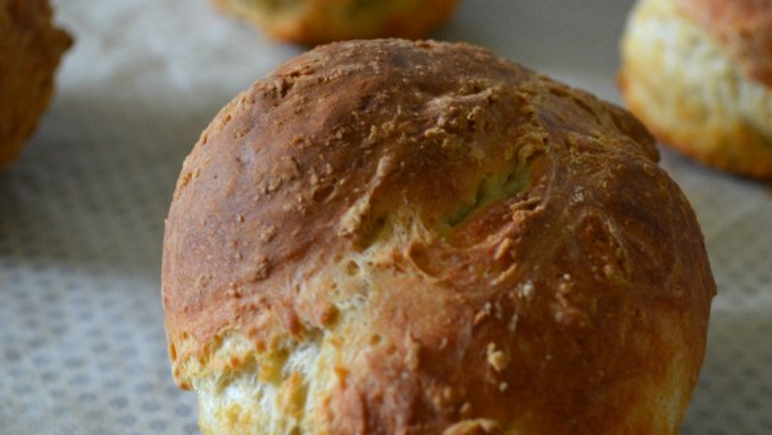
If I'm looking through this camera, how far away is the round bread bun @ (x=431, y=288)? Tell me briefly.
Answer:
About 13.2 inches from the camera.
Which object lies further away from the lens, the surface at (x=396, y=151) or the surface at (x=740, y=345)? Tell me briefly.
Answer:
That would be the surface at (x=740, y=345).
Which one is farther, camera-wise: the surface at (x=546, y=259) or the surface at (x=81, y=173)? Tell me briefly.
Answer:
The surface at (x=81, y=173) is farther.
